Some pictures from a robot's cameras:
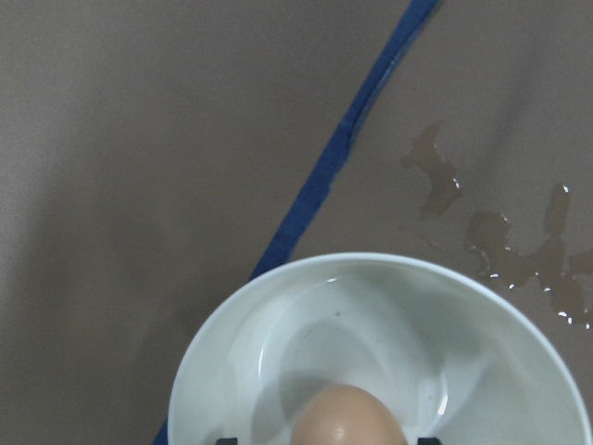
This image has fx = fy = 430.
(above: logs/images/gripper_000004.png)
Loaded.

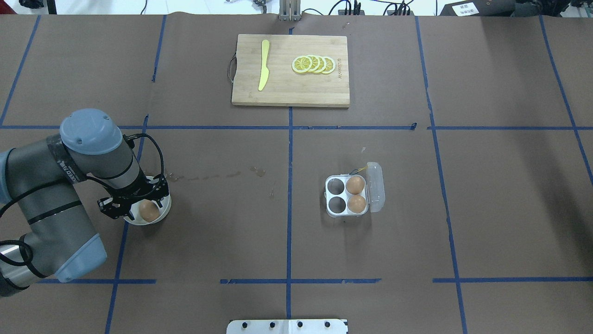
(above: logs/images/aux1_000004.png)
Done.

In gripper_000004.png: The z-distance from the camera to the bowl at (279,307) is 16.6 centimetres.
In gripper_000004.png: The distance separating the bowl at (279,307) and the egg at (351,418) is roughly 4.8 centimetres.
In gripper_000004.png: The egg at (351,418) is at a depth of 15.6 centimetres.
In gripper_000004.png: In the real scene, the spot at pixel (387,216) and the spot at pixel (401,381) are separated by 6.4 centimetres, point to point.
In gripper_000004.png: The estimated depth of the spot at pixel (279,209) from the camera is 16.8 centimetres.
